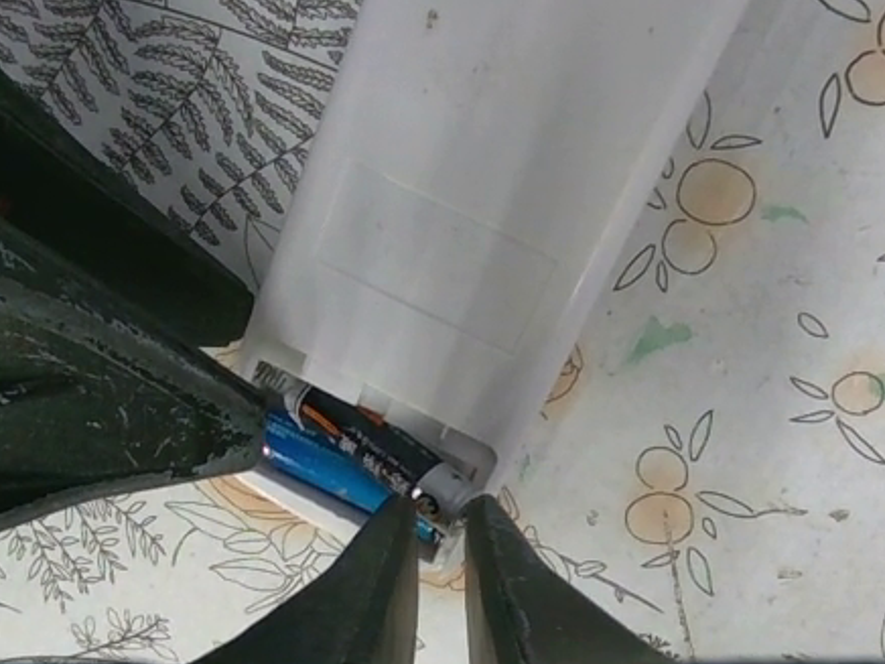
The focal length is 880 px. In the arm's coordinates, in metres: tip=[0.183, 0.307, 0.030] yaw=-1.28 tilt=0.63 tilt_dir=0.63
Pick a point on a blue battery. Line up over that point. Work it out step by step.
Blue battery: pixel (301, 453)
Where the gripper would land: (447, 503)
Error right in the image ≈ -0.031 m
Error up in the image ≈ 0.004 m
Image right, in the arm's axes = (cos(yaw), sin(yaw)) = (cos(-1.28), sin(-1.28)) = (0.287, -0.958)
Image up, in the arm's axes = (-sin(yaw), cos(yaw)) = (0.958, 0.287)
Move = error right × image right + error up × image up = -0.031 × (0.287, -0.958) + 0.004 × (0.958, 0.287) = (-0.005, 0.031) m
Target = tip + move = (0.183, 0.307) + (-0.005, 0.031) = (0.178, 0.338) m
Distance to move = √((-0.005)² + 0.031²) = 0.031 m
Lined up to begin with (within 0.02 m)? 0.031 ≥ 0.02, so no
